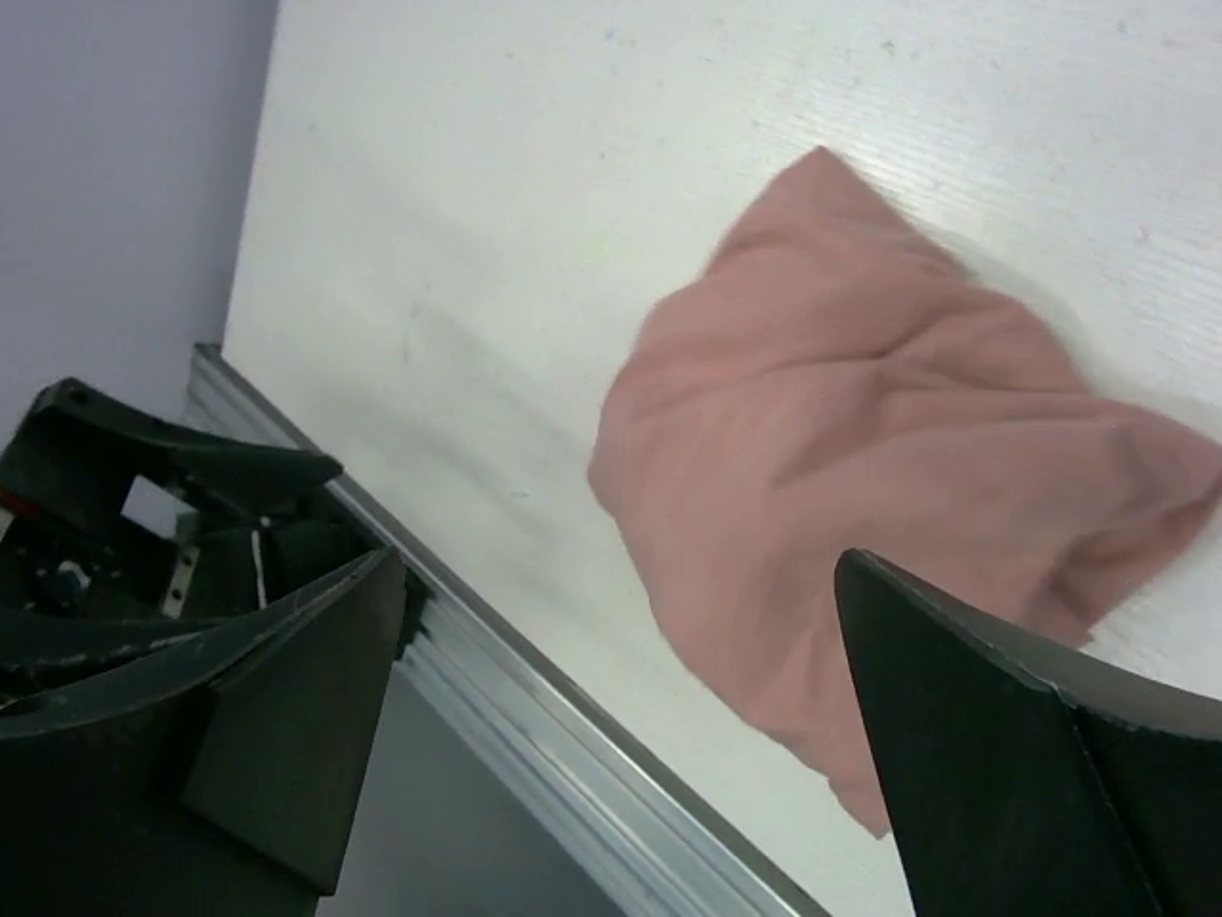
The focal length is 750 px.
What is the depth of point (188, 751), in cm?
7.6
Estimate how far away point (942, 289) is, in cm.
28.1
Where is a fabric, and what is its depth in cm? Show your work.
Pixel: (833, 396)
Opposite edges: (695, 671), (1027, 312)
Apparent span = √((1027 − 695)² + (671 − 312)²) = 489 px
Actual span ≈ 18.5 cm
Depth = focal length × actual span ÷ apparent span = 750 × 18.5 ÷ 489 = 28.4 cm
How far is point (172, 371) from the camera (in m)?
0.718
